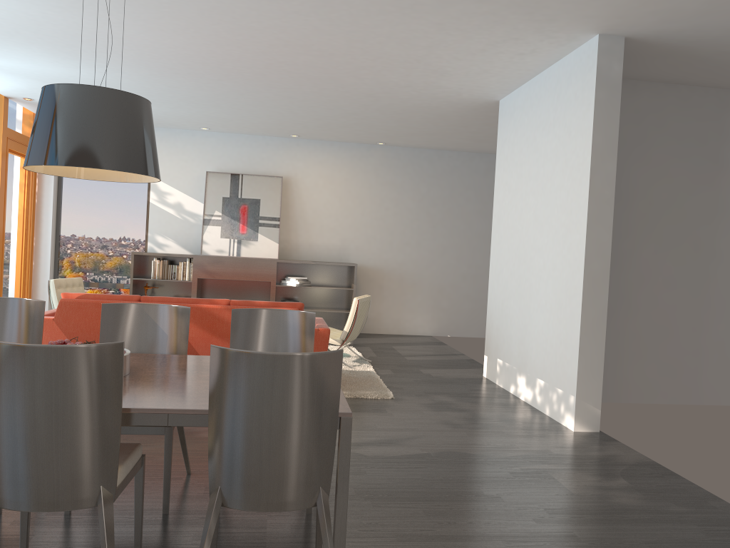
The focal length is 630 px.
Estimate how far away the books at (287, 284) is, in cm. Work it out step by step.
Opposite edges: (280, 283), (310, 284)
True span ≈ 47.5 cm
Apparent span = sqrt((310 - 280)^2 + (284 - 283)^2) = 30 px
Distance from the camera = focal length * true span / apparent span = 630 * 47.5 / 30 = 997.5 cm
